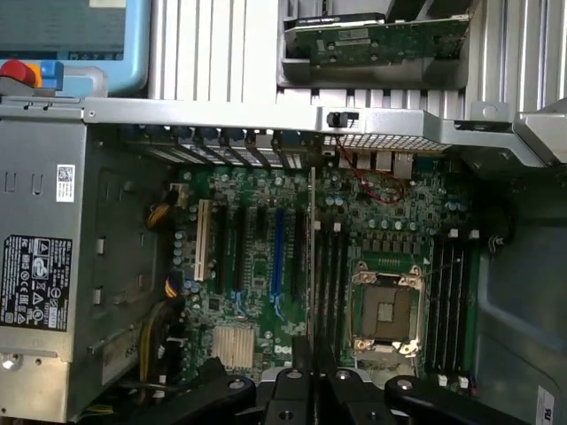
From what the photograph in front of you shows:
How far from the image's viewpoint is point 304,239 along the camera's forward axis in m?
0.372

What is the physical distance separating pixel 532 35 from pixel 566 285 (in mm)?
286

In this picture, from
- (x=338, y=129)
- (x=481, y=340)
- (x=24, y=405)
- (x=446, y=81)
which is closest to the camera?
(x=338, y=129)

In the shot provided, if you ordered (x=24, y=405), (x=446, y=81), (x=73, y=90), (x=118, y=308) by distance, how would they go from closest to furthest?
1. (x=24, y=405)
2. (x=73, y=90)
3. (x=118, y=308)
4. (x=446, y=81)

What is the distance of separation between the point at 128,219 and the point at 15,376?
13.6 centimetres

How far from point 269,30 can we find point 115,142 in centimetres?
22.6

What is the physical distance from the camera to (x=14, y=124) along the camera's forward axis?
239 mm

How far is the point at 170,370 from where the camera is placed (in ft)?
1.200

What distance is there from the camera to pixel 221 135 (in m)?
0.266

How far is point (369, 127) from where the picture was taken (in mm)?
218

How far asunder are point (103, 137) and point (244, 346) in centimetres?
24.6

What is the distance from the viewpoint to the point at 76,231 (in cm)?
23.8

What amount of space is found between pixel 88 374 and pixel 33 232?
11.3 cm

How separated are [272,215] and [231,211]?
0.045 meters

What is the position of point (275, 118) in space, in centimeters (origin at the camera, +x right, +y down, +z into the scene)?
(-0.4, -6.3, 22.2)

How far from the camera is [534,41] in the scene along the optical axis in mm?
371

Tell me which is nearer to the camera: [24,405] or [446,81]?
[24,405]

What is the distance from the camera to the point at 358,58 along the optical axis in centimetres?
34.8

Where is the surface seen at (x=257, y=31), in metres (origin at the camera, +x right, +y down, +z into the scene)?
(-0.029, -0.210, 0.392)

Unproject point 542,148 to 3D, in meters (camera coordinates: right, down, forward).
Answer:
(0.162, -0.043, 0.215)

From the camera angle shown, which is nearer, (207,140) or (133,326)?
(207,140)

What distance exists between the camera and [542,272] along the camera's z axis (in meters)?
0.265

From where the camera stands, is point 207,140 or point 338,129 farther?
point 207,140
